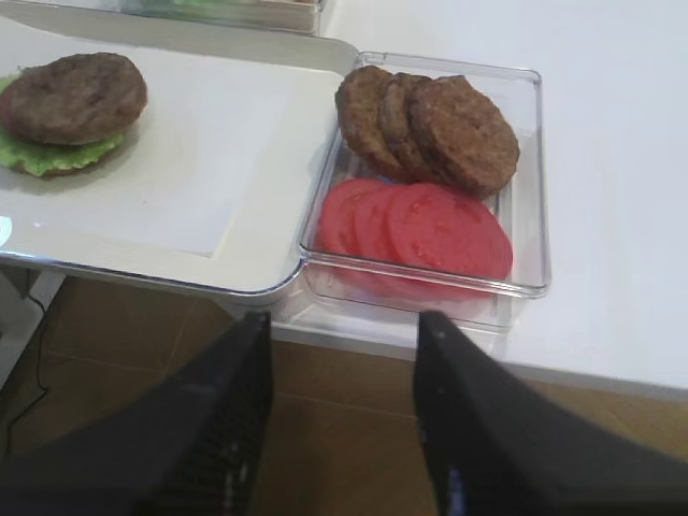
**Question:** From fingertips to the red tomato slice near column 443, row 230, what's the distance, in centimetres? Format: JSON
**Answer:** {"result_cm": 20.7}

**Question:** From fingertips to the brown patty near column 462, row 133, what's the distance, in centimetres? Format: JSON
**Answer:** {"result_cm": 25.3}

